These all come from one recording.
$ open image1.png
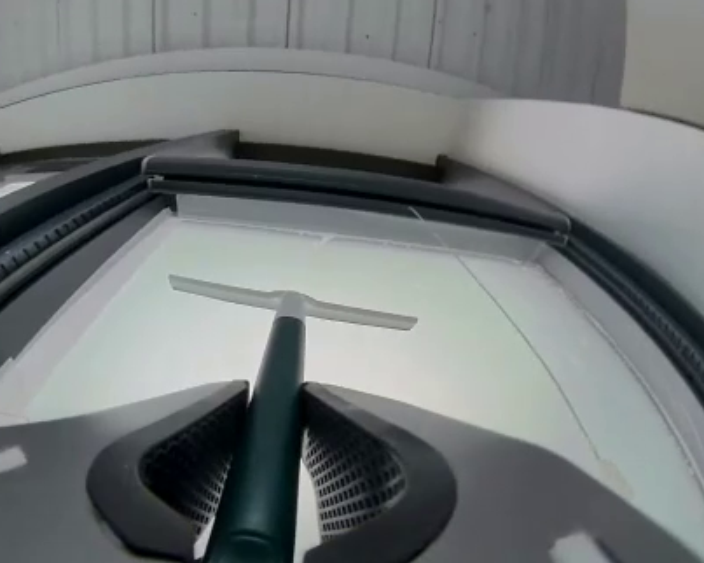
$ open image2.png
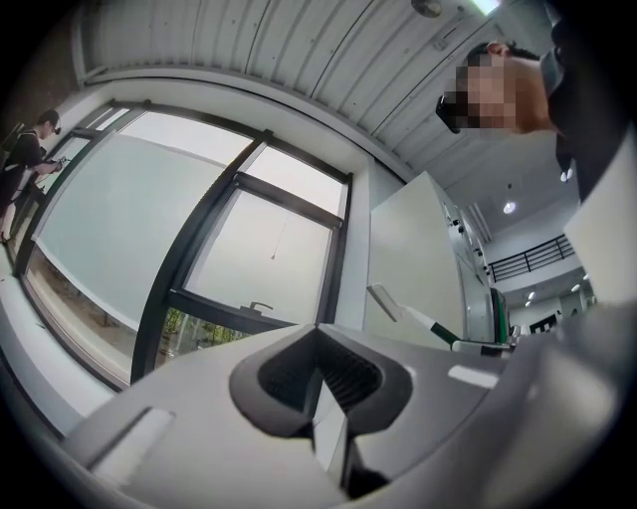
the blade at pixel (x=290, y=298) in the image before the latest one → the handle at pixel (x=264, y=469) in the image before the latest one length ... 4.3 inches
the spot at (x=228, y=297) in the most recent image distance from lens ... 27.7 inches
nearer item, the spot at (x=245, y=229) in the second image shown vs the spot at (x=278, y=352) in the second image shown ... The spot at (x=278, y=352) in the second image shown
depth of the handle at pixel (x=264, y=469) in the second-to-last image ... 2.9 inches
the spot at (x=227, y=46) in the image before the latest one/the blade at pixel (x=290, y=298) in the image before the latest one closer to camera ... The blade at pixel (x=290, y=298) in the image before the latest one
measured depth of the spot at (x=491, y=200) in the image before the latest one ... 17.1 inches
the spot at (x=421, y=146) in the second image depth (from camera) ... 47.7 inches
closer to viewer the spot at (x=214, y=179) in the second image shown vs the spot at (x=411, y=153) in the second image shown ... The spot at (x=214, y=179) in the second image shown
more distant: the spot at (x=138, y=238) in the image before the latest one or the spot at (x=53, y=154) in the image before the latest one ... The spot at (x=53, y=154) in the image before the latest one
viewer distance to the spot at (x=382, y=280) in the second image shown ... 25.0 inches
